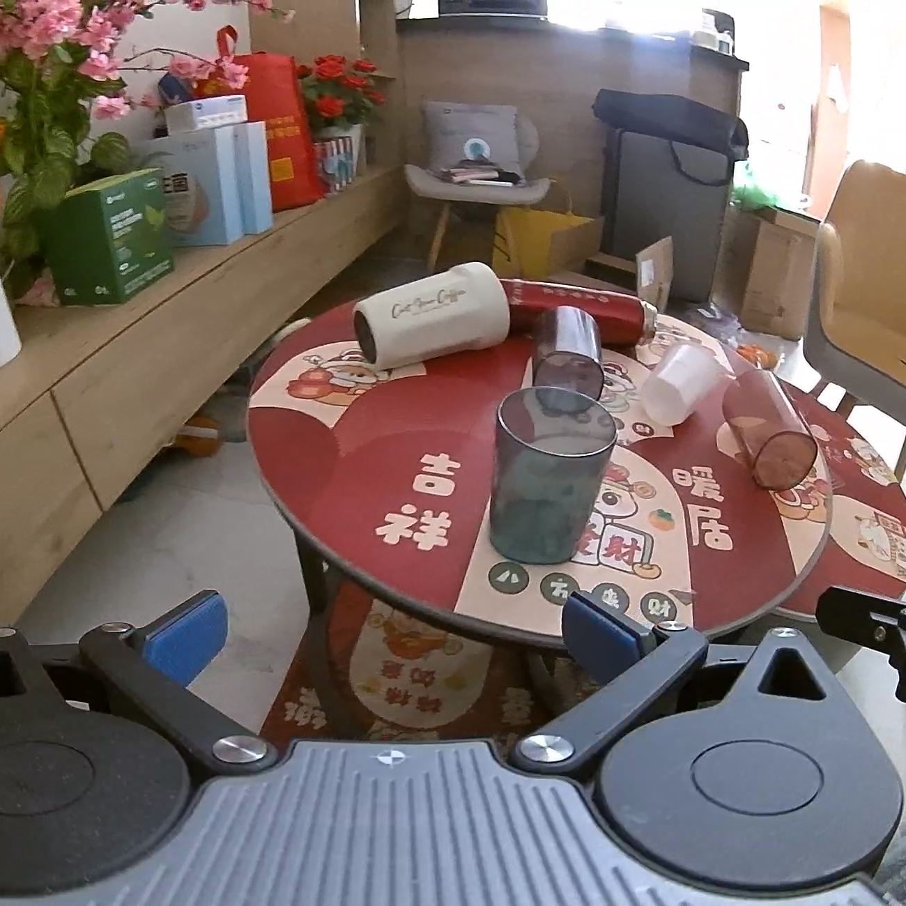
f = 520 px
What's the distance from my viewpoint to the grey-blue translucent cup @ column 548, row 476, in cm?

26.3cm

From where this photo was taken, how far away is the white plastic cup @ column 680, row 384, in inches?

15.3in

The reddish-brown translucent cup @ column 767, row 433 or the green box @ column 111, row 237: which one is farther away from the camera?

the green box

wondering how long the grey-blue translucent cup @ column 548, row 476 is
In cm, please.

10.5cm

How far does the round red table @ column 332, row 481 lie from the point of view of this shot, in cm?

37.1cm

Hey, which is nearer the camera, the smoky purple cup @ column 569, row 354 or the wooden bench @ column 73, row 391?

the smoky purple cup

